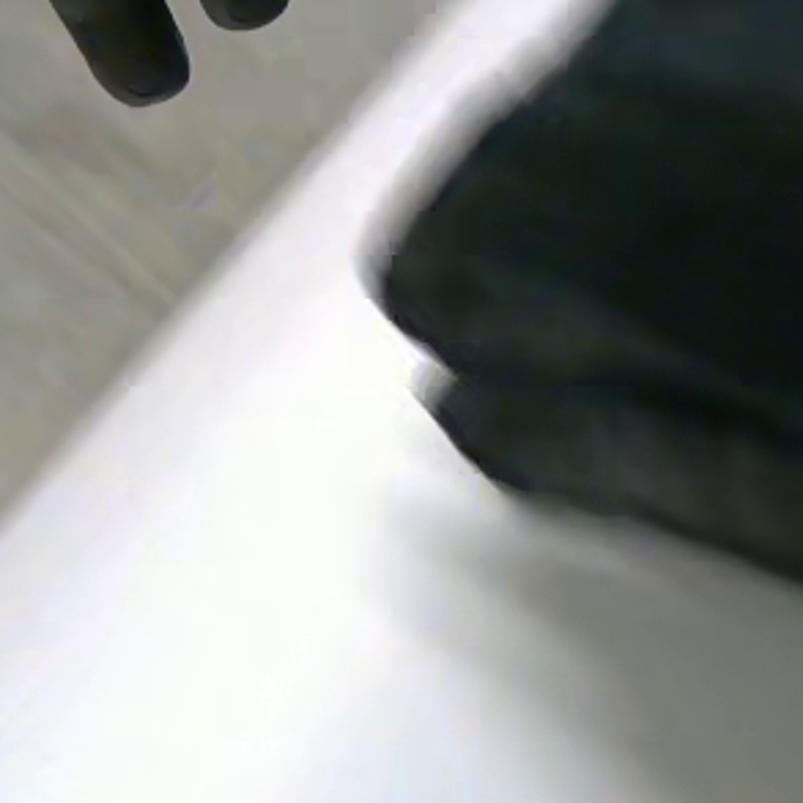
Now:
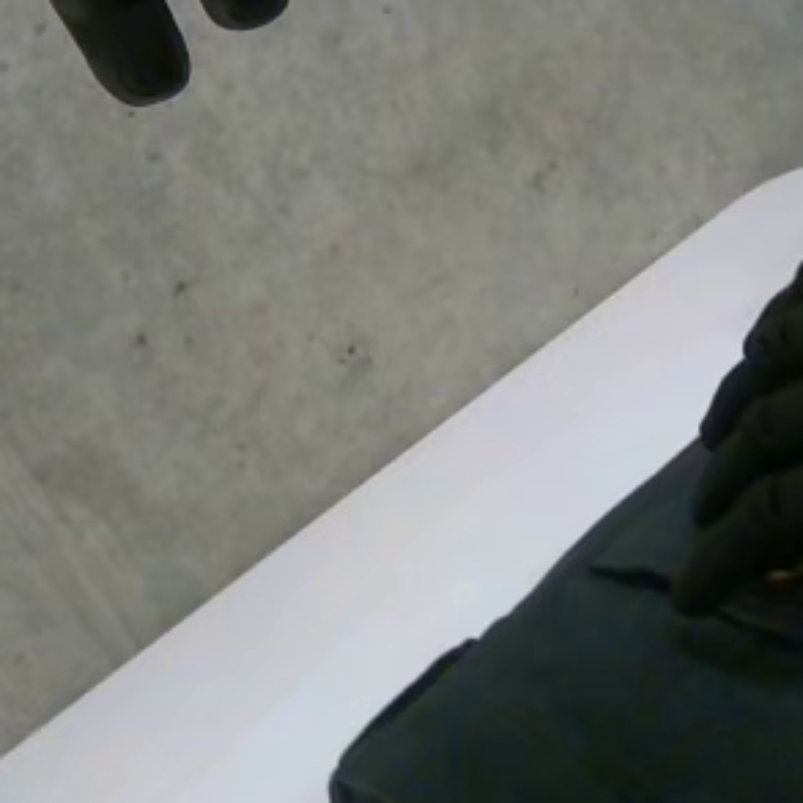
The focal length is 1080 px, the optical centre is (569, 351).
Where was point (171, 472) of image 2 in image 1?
[164, 115]
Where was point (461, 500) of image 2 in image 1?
[478, 69]
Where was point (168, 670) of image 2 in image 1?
[217, 311]
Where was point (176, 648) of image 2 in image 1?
[221, 291]
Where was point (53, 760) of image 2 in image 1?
[128, 417]
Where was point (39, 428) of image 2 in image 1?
[5, 90]
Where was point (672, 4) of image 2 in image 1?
out of view
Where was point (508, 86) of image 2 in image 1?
out of view
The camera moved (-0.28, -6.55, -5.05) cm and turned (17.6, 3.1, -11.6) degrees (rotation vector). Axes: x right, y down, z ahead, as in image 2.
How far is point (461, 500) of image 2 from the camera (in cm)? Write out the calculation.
Match in image 1: (478, 69)
Lens distortion: small
Without the rotation = (478, 69) rotated by (-17.6, -3.1, 11.6) degrees = (447, 386)
Shift in y = 386 − 500 = -114 px
Pixels from centre = 386 − 351 = 35 px
Depth = (focal length × move down − pixels from centre × move ahead) / shift = (1080 × (-6.55) − 35 × (-5.05)) / (-114) = (-7074 − (-176.75)) / (-114) = -6897.25 / (-114) = 60.5 cm
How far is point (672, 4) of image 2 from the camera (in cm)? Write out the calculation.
Match in image 1: out of view, so can't triangulate
Depth by eye ≈ 90.4 cm
